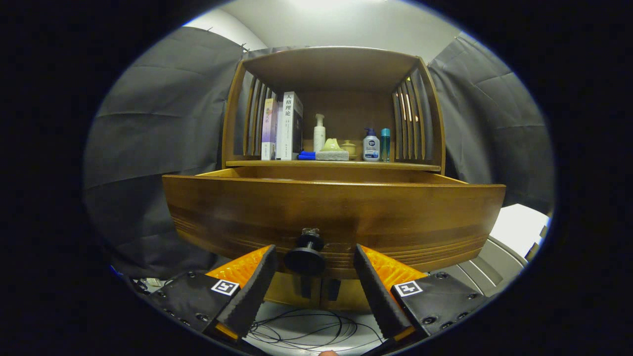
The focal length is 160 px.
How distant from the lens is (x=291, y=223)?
144 millimetres

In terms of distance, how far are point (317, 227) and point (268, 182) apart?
6.3cm

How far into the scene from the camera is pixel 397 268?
3.56 inches

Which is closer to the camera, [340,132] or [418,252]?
[418,252]

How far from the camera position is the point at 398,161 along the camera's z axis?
57.6 cm

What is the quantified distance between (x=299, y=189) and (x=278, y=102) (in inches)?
20.21

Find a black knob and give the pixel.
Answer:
(305,256)

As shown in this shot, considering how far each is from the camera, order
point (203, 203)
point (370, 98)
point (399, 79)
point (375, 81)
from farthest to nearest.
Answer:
point (370, 98)
point (375, 81)
point (399, 79)
point (203, 203)

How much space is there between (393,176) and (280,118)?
0.41 m

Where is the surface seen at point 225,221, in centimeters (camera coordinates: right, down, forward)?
(-10.7, 4.7, 15.6)

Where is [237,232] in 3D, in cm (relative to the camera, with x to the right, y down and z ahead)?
(-9.3, 6.1, 15.8)

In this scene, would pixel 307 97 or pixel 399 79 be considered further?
pixel 307 97

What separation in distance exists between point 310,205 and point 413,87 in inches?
20.75

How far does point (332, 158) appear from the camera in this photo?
0.33 meters

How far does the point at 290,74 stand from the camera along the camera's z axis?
45.7 centimetres

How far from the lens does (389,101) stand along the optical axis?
58.5 centimetres

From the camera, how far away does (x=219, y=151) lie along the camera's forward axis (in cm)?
81.9

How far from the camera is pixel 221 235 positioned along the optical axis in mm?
164
